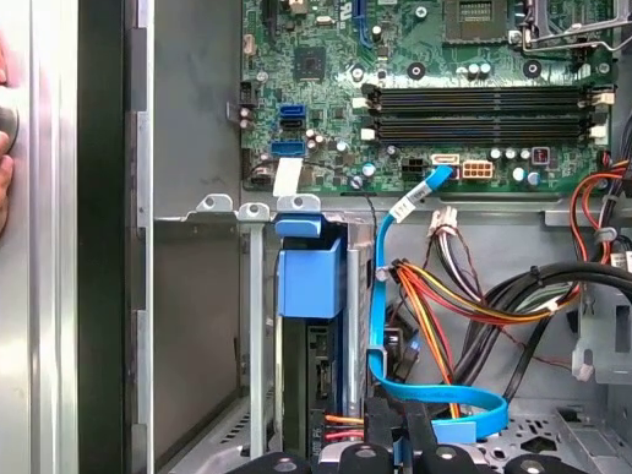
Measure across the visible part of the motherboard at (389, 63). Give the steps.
Real size ~ 24.6 cm
Opposite edges: (243, 63), (613, 63)
Apparent size = 613 - 243 = 370 px
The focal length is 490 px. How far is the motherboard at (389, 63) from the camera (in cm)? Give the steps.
Distance from the camera = focal length * real size / apparent size = 490 * 24.6 / 370 = 32.6 cm
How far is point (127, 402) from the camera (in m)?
0.184
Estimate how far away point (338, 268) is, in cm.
19.5
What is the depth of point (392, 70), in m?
0.326
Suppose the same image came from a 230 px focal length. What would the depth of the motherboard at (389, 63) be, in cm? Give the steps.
Distance from the camera = focal length * real size / apparent size = 230 * 24.6 / 370 = 15.3 cm
